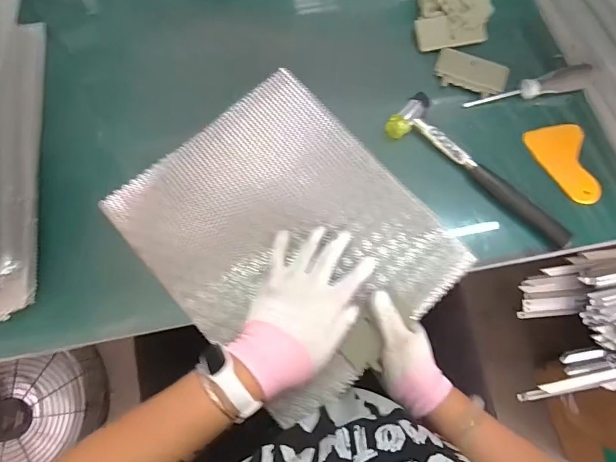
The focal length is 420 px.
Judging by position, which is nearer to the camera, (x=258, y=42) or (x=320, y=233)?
(x=320, y=233)

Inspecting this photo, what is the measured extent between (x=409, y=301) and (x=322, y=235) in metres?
0.119

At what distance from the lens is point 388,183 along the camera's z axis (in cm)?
48.4

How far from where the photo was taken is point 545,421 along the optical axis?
100.0 cm

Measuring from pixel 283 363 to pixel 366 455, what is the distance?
0.118 meters

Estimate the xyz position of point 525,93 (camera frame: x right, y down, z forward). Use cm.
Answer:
(26.7, -16.9, 50.4)

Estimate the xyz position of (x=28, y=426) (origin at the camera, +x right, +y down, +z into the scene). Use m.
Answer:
(-0.573, 0.403, 0.875)

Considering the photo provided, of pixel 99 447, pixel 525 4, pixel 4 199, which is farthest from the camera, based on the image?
pixel 525 4

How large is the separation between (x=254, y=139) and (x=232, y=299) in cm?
19.4

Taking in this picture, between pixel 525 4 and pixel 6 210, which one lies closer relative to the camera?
pixel 6 210

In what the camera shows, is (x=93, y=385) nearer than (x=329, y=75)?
No

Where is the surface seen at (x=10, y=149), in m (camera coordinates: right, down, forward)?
(-0.319, -0.087, 0.456)

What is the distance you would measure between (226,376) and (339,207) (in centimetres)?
22.4

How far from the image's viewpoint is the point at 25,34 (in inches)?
19.34

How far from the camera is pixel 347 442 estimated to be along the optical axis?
317 mm

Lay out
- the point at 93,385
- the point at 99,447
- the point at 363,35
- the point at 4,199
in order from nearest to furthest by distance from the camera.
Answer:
the point at 99,447 < the point at 4,199 < the point at 363,35 < the point at 93,385

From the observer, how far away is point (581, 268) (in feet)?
2.028

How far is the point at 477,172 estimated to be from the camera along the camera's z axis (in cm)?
48.4

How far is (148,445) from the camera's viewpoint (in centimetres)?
36.5

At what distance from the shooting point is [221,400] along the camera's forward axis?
371 mm

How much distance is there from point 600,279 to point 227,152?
22.67 inches

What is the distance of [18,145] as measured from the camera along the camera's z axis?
47.1 cm

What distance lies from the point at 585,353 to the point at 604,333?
0.179 feet
